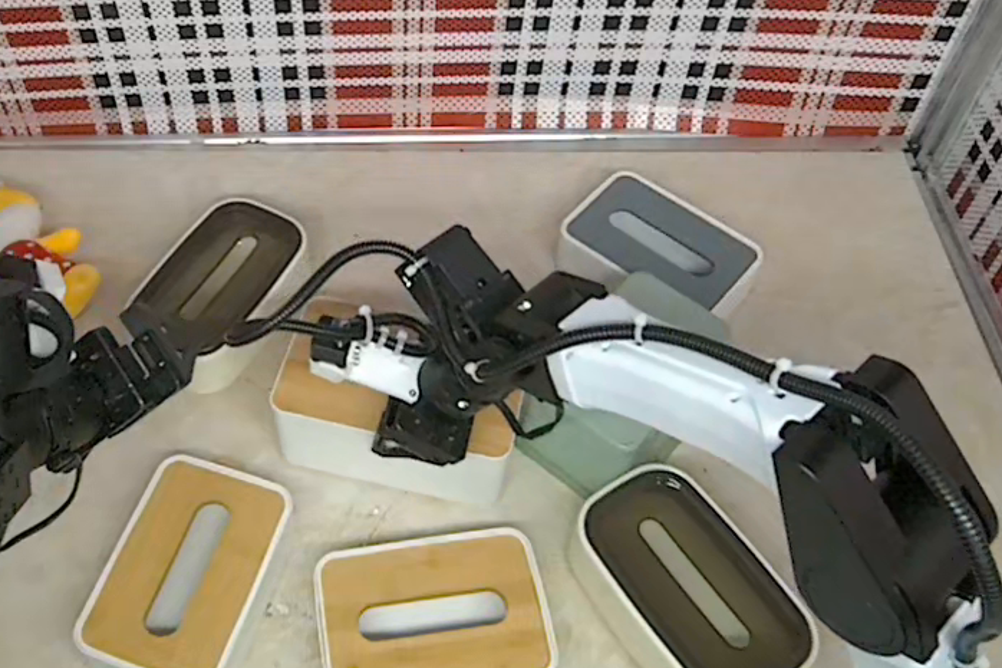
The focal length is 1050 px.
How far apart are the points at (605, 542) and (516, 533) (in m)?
0.072
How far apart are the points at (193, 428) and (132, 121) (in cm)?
44.5
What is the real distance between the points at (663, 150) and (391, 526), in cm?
62.4
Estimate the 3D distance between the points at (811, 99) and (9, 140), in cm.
96.4
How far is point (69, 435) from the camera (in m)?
0.682
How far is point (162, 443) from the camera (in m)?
0.989
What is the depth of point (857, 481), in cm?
51.3
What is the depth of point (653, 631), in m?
0.808
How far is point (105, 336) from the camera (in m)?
0.712
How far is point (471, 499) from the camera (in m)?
0.949
